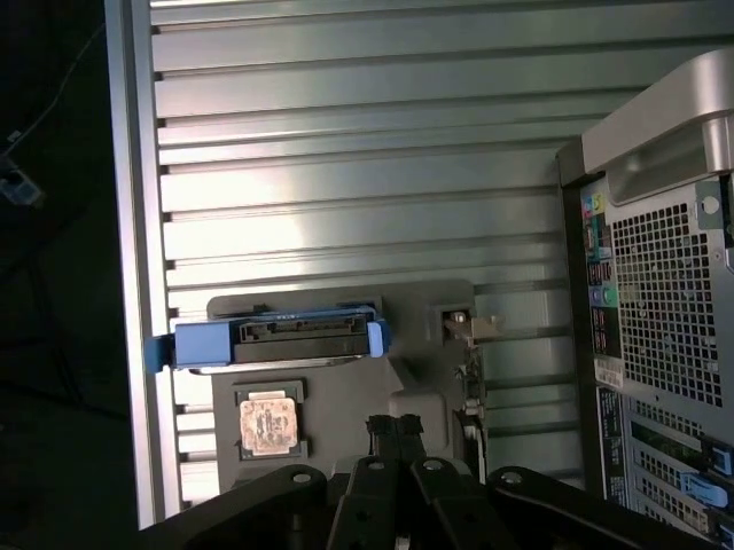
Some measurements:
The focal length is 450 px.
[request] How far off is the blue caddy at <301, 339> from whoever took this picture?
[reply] 21.8 cm
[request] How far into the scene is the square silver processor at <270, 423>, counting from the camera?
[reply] 34.8 cm
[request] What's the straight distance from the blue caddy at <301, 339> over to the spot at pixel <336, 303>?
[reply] 14.7 cm
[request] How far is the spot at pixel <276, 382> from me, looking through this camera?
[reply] 35.3 cm
